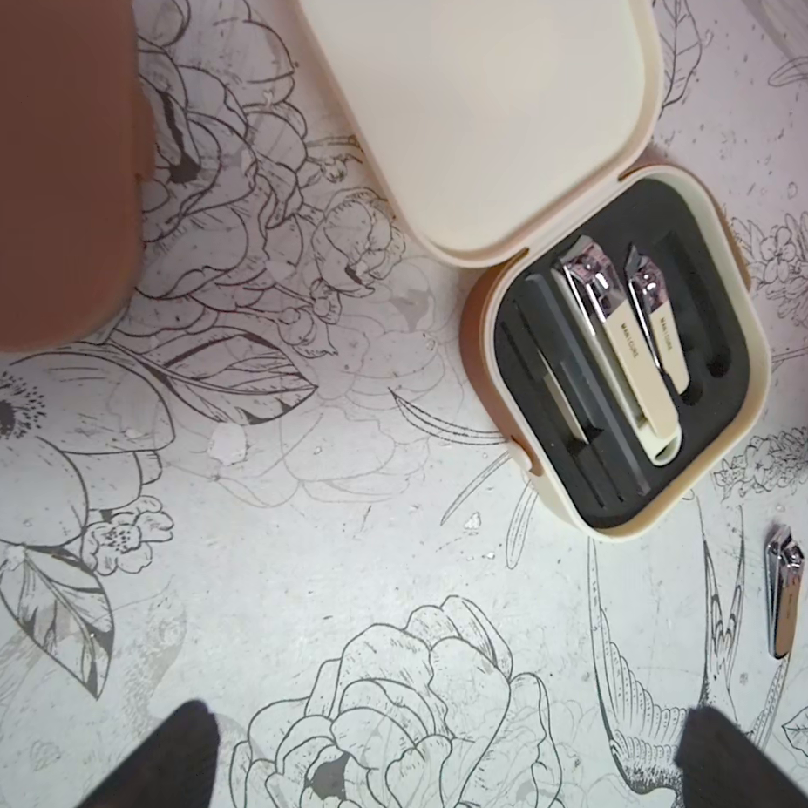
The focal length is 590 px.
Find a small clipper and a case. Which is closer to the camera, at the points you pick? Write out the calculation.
Small clipper: pixel (647, 283), depth ≈ 21.3 cm
Case: pixel (472, 4), depth ≈ 18.2 cm
Comparison: 18.2 < 21.3
Closer: case
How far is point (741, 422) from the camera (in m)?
0.234
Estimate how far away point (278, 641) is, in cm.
19.2
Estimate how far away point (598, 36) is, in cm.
19.9
